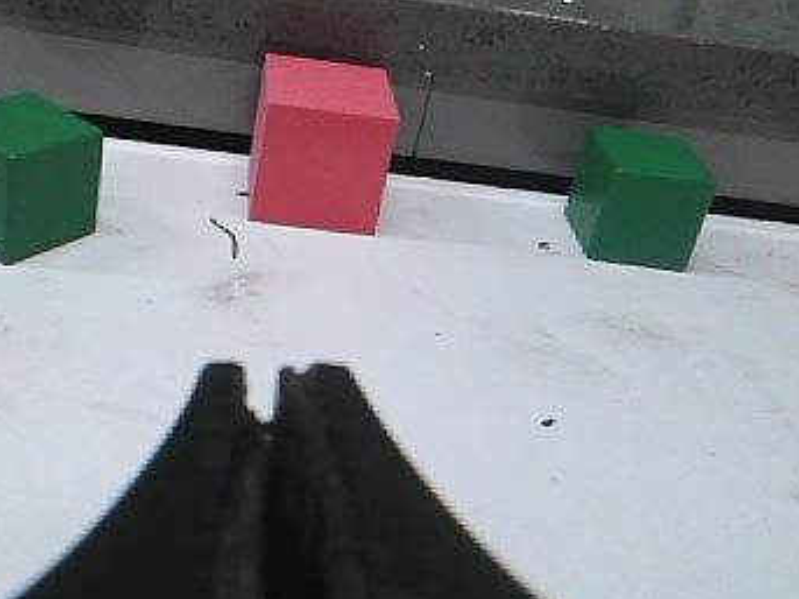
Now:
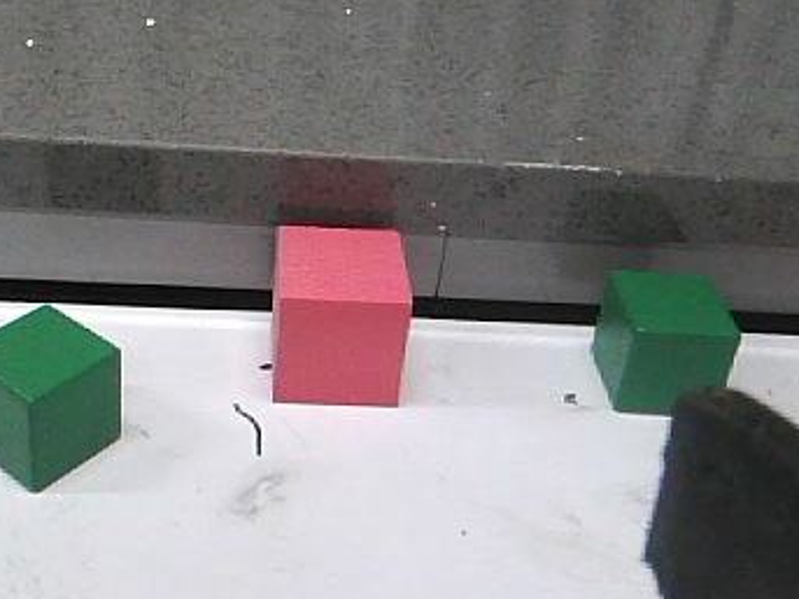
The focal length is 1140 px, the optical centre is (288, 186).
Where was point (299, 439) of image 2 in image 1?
[275, 250]
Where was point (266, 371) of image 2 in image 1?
[243, 197]
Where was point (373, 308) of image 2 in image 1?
[358, 121]
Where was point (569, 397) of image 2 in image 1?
[542, 244]
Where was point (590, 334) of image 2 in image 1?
[564, 200]
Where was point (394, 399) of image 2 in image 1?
[371, 228]
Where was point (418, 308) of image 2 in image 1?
[397, 159]
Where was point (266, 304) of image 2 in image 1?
[246, 142]
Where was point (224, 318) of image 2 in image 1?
[203, 154]
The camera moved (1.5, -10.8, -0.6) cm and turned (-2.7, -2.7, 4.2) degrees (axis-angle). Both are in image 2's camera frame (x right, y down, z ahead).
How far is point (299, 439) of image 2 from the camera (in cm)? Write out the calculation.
Same point in image 1: (275, 250)
Lens distortion: small
Corrected for the turn = (275, 250) rotated by (2.7, 2.7, -4.2) degrees = (331, 195)
Parallax in y = 195 - 439 = -244 px
Pixels from centre = 195 - 186 = 9 px
Depth = (focal length * move down - pixels from centre * move ahead) / parallax = (1140 * (-10.8) - 9 * (-0.6)) / (-244) = (-12312 - (-5.4)) / (-244) = -12306.6 / (-244) = 50.4 cm
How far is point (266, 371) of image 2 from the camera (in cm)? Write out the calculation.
Same point in image 1: (243, 197)
Lens distortion: small
Corrected for the turn = (243, 197) rotated by (2.7, 2.7, -4.2) degrees = (296, 145)
Parallax in y = 145 - 371 = -226 px
Pixels from centre = 145 - 186 = -41 px
Depth = (focal length * move down - pixels from centre * move ahead) / parallax = (1140 * (-10.8) - (-41) * (-0.6)) / (-226) = (-12312 - 24.6) / (-226) = -12336.6 / (-226) = 54.6 cm
